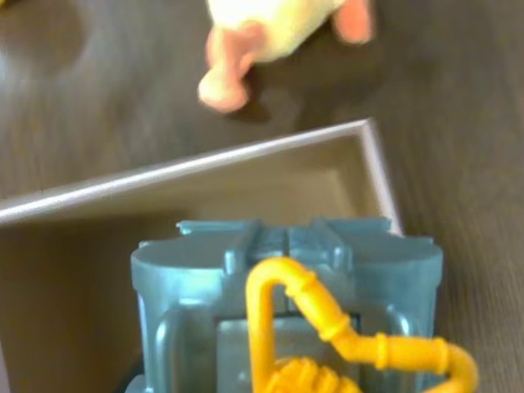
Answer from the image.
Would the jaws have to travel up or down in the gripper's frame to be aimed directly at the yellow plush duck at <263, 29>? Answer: Up.
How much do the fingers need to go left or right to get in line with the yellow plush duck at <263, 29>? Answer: 1.3cm to the left.
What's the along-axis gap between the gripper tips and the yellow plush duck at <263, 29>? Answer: 19.4cm.
